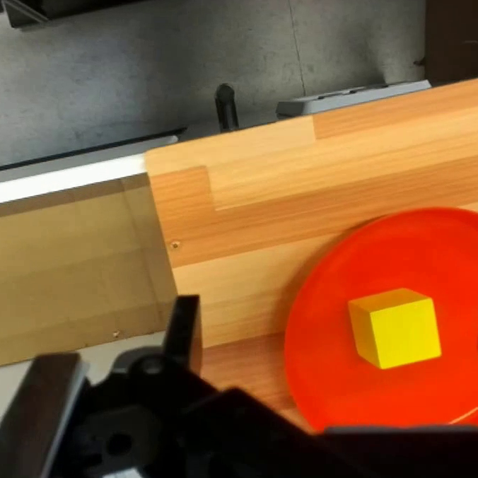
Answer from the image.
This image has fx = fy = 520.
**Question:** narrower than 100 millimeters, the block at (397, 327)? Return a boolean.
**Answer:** True

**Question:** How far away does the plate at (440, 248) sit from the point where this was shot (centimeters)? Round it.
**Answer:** It's 36 centimeters away.

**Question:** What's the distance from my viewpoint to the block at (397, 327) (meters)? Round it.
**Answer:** I'd say 0.34 meters.

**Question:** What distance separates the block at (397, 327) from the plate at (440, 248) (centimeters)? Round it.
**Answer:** Roughly 6 centimeters in a straight line.

